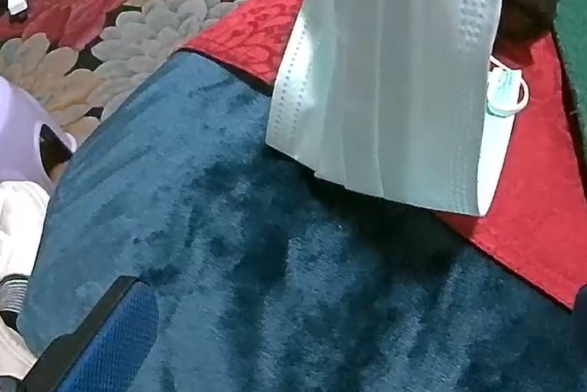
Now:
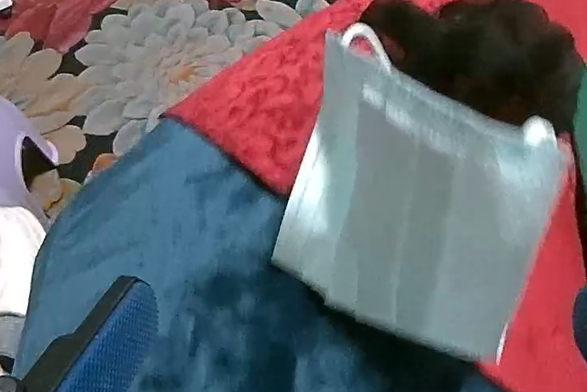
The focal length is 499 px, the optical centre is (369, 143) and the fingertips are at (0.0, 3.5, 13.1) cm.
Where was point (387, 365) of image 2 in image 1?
[379, 241]
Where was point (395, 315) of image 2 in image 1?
[380, 177]
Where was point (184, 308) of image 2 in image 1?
[183, 199]
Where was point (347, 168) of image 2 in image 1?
[329, 41]
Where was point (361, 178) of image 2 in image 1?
[341, 45]
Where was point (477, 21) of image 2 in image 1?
out of view
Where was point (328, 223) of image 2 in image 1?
[315, 98]
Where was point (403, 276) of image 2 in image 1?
[384, 132]
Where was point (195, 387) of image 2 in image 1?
[190, 276]
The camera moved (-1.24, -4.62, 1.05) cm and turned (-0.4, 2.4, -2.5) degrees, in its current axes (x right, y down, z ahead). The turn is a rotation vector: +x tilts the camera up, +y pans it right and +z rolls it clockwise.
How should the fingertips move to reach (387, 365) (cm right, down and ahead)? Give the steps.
In image 1: (379, 241)
Lens distortion: too large to triangulate
Estimated depth ≈ 16.9 cm
Right of the camera ≈ 0.7 cm
Down from the camera ≈ 8.1 cm
Offset = (right, down, depth) - fingertips = (0.7, 8.1, 16.9) - (0.0, 3.5, 13.1) = (0.7, 4.6, 3.8) cm
Between the fingers? no
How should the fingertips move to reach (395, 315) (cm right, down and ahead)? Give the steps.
In image 1: (380, 177)
Lens distortion: small
With the camera's turn undone = (380, 177) rotated by (0.4, -2.4, 2.5) degrees = (358, 173)
Shift in y = 173 - 315 = -142 px
Pixels from centre = 173 - 143 = 30 px
Depth = (focal length × move down - pixels from centre × move ahead) / shift = (499 × (-4.62) - 30 × 1.05) / (-142) = (-2305.38 - 31.5) / (-142) = -2336.88 / (-142) = 16.5 cm
Right of the camera ≈ 0.9 cm
Down from the camera ≈ 5.9 cm
Offset = (right, down, depth) - fingertips = (0.9, 5.9, 16.5) - (0.0, 3.5, 13.1) = (0.9, 2.4, 3.4) cm
Between the fingers? no
